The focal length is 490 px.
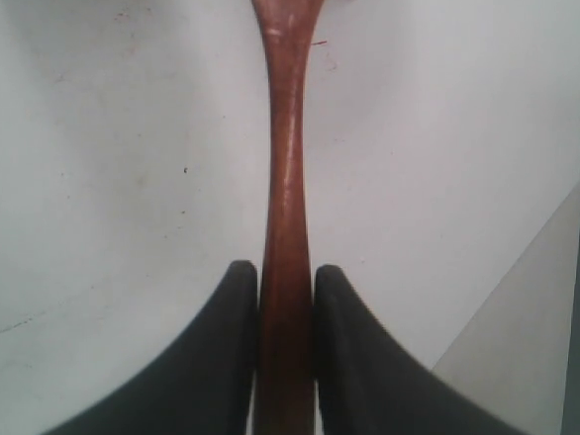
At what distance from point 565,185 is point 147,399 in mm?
751

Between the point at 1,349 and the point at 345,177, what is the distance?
0.24 metres

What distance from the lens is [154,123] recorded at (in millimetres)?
249

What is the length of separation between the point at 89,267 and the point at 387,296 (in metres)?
0.28

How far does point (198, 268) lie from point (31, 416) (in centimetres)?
10.9

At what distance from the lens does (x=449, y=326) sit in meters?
0.55

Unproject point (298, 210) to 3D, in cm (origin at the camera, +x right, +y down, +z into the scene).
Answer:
(0.2, -0.2, 11.0)

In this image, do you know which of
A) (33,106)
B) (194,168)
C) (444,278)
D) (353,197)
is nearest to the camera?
(33,106)

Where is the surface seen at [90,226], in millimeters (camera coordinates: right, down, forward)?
(-98, 5, 242)

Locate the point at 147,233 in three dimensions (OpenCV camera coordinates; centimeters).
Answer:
(-7.7, 0.9, 26.4)

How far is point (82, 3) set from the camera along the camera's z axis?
211 mm

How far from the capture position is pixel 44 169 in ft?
0.72

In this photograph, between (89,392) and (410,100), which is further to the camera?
(410,100)

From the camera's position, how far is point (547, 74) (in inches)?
22.29

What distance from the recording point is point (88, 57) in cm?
21.9

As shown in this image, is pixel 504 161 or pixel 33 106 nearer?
pixel 33 106

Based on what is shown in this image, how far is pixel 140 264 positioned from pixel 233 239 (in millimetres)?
62

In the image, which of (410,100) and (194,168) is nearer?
(194,168)

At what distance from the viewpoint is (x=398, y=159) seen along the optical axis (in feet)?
1.32

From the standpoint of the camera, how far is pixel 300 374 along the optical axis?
108 mm

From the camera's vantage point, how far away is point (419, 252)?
466mm

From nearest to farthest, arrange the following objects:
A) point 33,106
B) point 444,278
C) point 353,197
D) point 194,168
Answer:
1. point 33,106
2. point 194,168
3. point 353,197
4. point 444,278

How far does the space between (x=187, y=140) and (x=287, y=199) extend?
17.0 centimetres
